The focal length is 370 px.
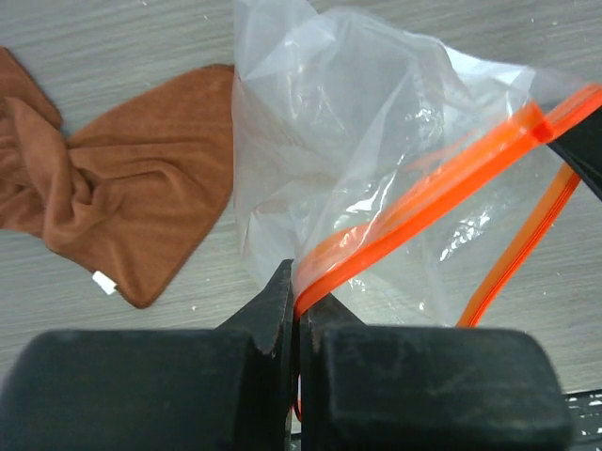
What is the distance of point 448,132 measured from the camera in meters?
0.198

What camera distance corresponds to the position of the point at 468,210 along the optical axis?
0.265 m

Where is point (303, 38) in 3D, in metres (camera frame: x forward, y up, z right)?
(0.209, 0.108, 0.001)

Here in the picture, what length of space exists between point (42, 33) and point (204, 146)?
0.213 metres

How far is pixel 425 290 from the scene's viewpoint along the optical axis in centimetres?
27.1

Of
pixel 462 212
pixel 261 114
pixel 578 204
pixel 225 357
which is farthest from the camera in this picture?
pixel 578 204

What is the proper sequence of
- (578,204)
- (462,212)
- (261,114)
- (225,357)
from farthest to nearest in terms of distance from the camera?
(578,204) → (462,212) → (261,114) → (225,357)

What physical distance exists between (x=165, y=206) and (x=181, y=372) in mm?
375

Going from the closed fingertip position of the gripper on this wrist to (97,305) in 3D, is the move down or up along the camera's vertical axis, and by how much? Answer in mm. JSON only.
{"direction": "down", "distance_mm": 68}

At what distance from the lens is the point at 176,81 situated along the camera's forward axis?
374mm

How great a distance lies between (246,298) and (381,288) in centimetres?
16.8

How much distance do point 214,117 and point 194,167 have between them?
5.5 centimetres

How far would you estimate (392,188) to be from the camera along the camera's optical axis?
20.2 centimetres

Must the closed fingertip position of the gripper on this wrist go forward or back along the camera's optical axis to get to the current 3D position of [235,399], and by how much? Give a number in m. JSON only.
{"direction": "back", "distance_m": 0.115}

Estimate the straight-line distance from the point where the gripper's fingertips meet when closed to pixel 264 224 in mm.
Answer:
87

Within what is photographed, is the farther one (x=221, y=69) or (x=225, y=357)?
(x=221, y=69)

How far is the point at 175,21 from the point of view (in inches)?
14.93

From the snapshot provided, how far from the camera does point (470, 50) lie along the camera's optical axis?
1.201 ft

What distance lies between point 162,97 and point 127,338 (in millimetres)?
391

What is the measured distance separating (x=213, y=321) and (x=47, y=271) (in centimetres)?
18.9

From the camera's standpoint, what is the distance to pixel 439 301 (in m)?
0.272

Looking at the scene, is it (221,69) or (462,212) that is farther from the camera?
(221,69)

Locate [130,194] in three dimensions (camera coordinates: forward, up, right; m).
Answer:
(0.381, 0.034, -0.177)

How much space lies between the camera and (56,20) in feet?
1.262

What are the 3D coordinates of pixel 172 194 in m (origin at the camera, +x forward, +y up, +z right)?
(0.380, 0.033, -0.133)

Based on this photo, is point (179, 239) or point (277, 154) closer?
point (277, 154)

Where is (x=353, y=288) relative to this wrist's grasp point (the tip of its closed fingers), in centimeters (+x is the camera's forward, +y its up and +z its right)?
(11.7, -2.8, 4.0)
